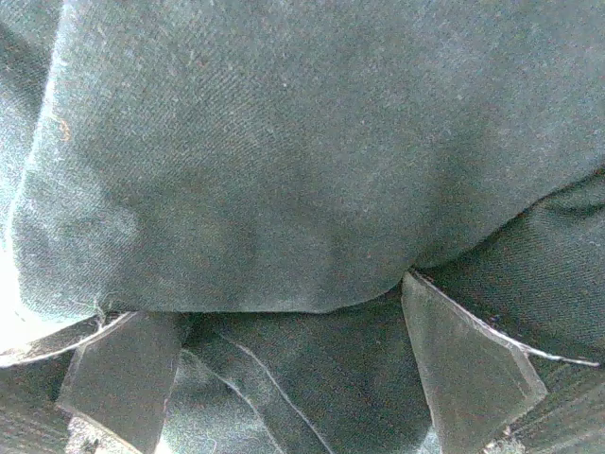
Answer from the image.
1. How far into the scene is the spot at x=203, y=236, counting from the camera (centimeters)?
Around 9.9 centimeters
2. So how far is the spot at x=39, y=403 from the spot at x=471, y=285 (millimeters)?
Around 111 millimeters
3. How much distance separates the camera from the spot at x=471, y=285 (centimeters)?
Around 11.4 centimeters
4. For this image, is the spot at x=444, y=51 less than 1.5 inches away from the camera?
No
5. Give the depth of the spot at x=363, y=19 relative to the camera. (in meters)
Around 0.076 meters
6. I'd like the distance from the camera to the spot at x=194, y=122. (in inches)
Around 3.2 inches
